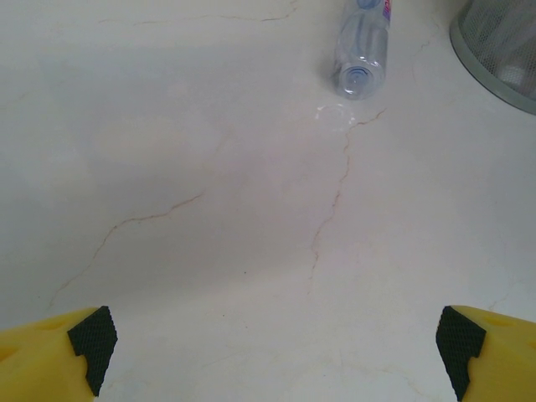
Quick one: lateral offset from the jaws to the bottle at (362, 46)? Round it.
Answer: Right 9 cm.
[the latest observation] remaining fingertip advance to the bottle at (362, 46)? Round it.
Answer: 29 cm.
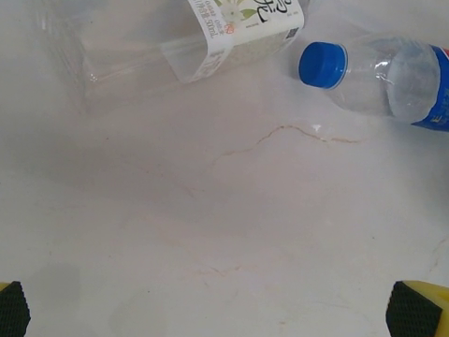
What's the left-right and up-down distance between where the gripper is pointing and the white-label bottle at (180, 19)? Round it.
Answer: Left 1 cm; up 6 cm.
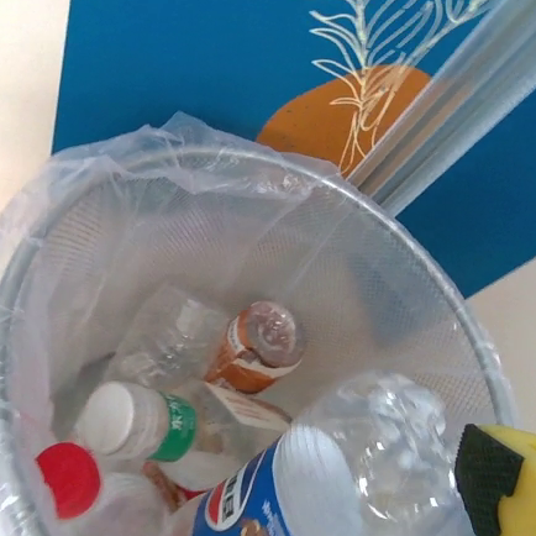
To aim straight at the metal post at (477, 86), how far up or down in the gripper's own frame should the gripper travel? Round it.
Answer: Up 4 cm.
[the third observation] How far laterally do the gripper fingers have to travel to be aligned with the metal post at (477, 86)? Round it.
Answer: Right 18 cm.
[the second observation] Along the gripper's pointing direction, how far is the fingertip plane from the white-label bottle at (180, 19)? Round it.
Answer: 14 cm.
